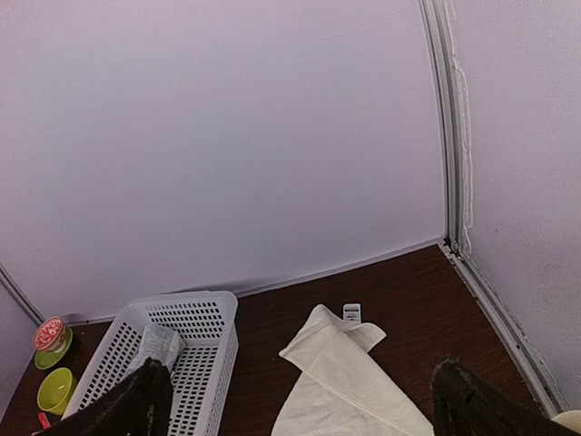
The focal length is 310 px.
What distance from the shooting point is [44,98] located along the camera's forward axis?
413 millimetres

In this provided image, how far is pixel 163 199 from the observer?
21.15 inches

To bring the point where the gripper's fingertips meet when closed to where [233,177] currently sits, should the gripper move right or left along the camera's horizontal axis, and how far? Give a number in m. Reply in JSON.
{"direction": "left", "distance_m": 0.108}

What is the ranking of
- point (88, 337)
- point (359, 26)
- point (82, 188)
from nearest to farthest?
point (359, 26) < point (82, 188) < point (88, 337)

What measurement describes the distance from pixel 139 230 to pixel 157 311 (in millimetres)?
165

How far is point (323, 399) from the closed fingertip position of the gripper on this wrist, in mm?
360

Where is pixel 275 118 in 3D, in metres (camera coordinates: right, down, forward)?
(-0.032, -0.158, 0.481)

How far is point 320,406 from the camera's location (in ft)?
1.235

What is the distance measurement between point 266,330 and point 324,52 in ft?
1.587

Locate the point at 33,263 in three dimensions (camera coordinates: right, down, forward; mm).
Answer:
(-690, 126, 599)

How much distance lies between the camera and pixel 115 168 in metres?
0.499

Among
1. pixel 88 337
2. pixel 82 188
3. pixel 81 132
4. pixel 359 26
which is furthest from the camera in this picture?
pixel 88 337

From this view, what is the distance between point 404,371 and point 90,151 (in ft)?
2.123

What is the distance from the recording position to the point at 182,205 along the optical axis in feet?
1.790

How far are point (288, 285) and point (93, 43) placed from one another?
59.5 centimetres

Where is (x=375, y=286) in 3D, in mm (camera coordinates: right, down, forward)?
(151, 132, 556)

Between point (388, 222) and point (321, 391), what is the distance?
342mm

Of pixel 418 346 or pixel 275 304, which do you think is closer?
pixel 418 346

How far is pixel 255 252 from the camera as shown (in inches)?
23.77

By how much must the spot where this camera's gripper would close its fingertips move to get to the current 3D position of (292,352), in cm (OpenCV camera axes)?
(-0.5, 15.8, 35.5)

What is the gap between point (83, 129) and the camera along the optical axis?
45.6 centimetres

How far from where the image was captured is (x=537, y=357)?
31.9cm

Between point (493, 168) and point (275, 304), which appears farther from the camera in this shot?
point (275, 304)

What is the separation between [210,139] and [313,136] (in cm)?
17.3

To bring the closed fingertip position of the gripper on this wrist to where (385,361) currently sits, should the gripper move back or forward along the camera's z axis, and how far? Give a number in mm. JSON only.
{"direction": "forward", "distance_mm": 322}

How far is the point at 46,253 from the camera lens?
585 mm

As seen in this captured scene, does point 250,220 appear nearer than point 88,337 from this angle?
Yes
